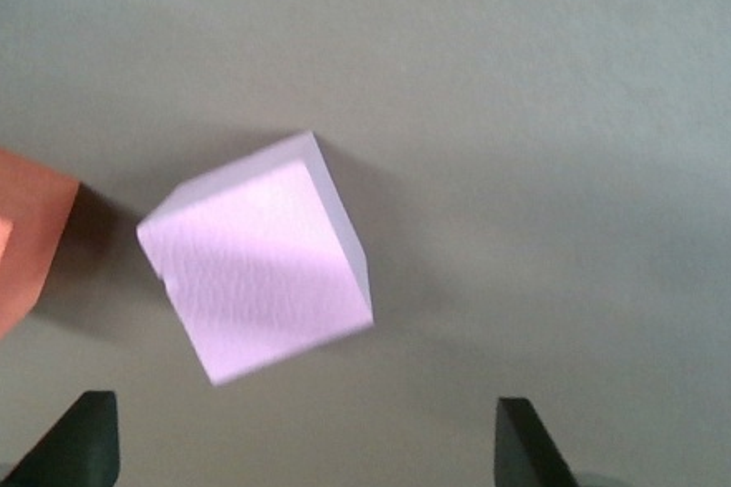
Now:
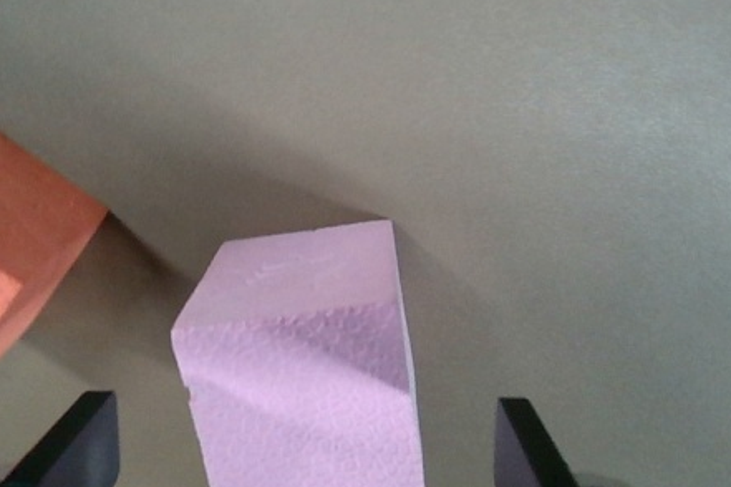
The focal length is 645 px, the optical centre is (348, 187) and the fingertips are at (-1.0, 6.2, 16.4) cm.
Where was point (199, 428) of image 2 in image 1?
[181, 310]
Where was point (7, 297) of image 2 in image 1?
[3, 236]
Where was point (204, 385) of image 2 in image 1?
[172, 264]
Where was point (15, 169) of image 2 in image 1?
out of view
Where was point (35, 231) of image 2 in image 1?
[19, 194]
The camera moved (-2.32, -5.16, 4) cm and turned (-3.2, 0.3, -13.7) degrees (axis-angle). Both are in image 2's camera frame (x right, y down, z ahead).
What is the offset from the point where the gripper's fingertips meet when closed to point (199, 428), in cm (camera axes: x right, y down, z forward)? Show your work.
Match in image 1: (181, 310)
Lens distortion: small
Corrected for the turn = (181, 310) rotated by (3.2, -0.3, 13.7) degrees = (159, 230)
Disparity in y = 230 − 428 = -198 px
Pixels from centre = 230 − 187 = 43 px
Depth = (focal length × move down − pixels from centre × move ahead) ÷ disparity = (645 × (-5.16) − 43 × 4) ÷ (-198) = (-3328.2 − 172) ÷ (-198) = -3500.2 ÷ (-198) = 17.7 cm
Right of the camera = (x − centre x) × depth ÷ focal length = (199 − 348) × 17.7 ÷ 645 = -4.1 cm
Down from the camera = (y − centre y) × depth ÷ focal length = (428 − 187) × 17.7 ÷ 645 = 6.6 cm
From the fingertips = (right, down, depth) − fingertips = (-4.1, 6.6, 17.7) − (-1.0, 6.2, 16.4) = (-3.1, 0.4, 1.3) cm
Between the fingers? maybe
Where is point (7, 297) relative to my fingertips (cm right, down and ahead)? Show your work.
Match in image 1: (3, 236)
Lens distortion: small
Corrected for the turn = (3, 236) rotated by (3.2, -0.3, 13.7) degrees = (1, 117)
Disparity in y = 117 − 297 = -180 px
Pixels from centre = 117 − 187 = -70 px
Depth = (focal length × move down − pixels from centre × move ahead) ÷ disparity = (645 × (-5.16) − (-70) × 4) ÷ (-180) = (-3328.2 − (-280)) ÷ (-180) = -3048.2 ÷ (-180) = 16.9 cm
Right of the camera = (x − centre x) × depth ÷ focal length = (7 − 348) × 16.9 ÷ 645 = -8.9 cm
Down from the camera = (y − centre y) × depth ÷ focal length = (297 − 187) × 16.9 ÷ 645 = 2.9 cm
From the fingertips = (right, down, depth) − fingertips = (-8.9, 2.9, 16.9) − (-1.0, 6.2, 16.4) = (-7.9, -3.3, 0.5) cm
Between the fingers? no
